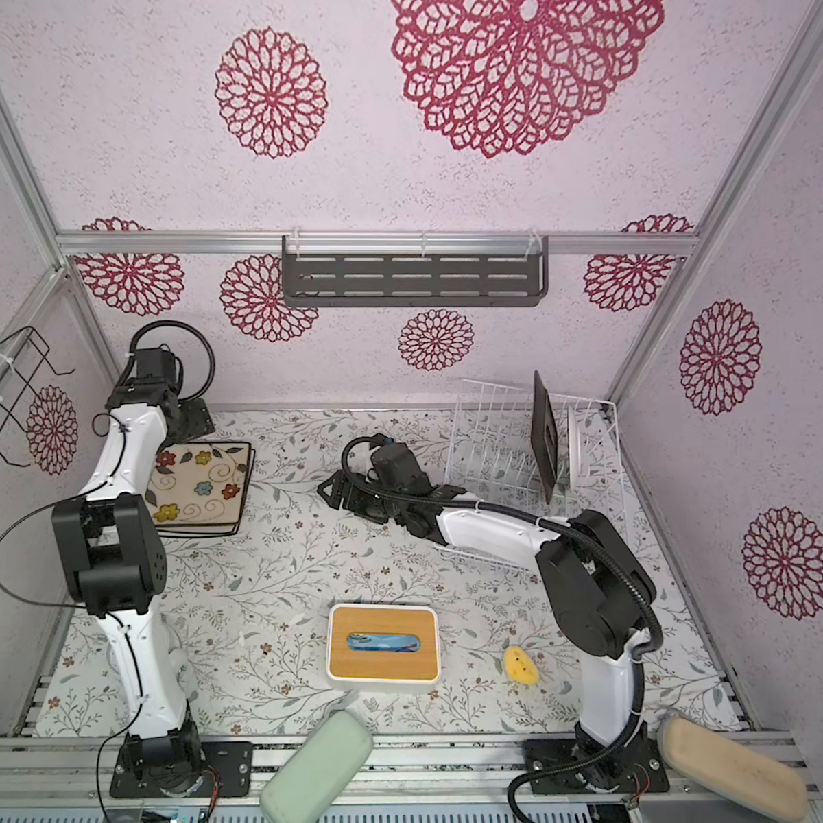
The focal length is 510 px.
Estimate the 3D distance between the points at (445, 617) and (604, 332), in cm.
72.1
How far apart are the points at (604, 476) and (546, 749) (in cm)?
59.4
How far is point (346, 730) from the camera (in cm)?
76.0
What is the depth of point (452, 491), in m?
0.72
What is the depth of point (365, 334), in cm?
113.7
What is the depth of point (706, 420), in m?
0.98
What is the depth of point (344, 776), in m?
0.73
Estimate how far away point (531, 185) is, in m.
0.88
